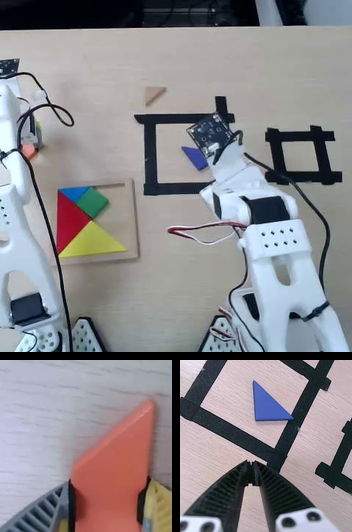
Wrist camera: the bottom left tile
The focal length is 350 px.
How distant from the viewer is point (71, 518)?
11.5 centimetres

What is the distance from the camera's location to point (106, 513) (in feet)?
0.397

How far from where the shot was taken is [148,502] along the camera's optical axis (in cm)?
11.0

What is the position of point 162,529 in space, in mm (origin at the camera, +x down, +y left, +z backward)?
(24, -22, -98)

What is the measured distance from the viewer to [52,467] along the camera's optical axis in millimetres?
113

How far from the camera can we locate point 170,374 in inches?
3.90

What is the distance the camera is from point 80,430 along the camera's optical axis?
0.108 metres

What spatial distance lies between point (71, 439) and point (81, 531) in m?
0.037

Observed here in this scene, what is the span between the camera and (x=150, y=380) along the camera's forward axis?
3.94 inches

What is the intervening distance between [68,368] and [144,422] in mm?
28

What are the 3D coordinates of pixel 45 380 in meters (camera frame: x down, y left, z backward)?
(-0.019, 0.012, -0.103)

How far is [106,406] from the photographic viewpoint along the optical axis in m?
0.104

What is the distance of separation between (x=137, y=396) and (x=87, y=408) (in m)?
0.016

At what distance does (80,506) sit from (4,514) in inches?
1.03

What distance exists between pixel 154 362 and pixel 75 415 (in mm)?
28

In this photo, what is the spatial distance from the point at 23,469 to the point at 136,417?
4.0 cm

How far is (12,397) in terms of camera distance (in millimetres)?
106

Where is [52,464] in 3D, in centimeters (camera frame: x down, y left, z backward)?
(0.6, 1.1, -11.3)
